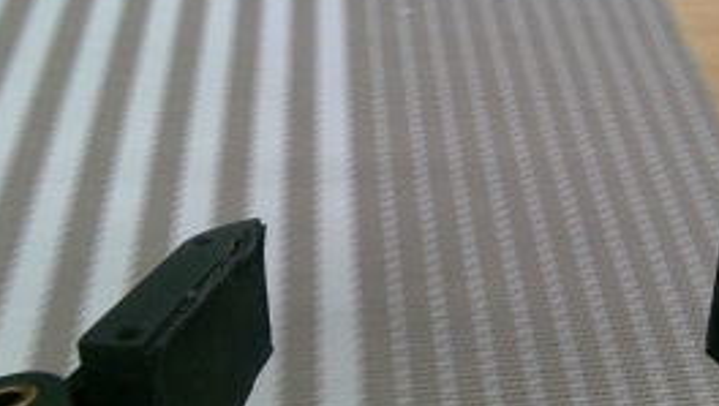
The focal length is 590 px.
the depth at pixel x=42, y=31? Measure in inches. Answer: 9.8
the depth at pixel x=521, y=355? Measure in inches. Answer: 6.7
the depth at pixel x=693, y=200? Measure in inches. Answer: 7.9
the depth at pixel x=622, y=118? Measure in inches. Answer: 8.8
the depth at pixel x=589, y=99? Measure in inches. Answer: 9.0
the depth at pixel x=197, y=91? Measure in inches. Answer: 9.1
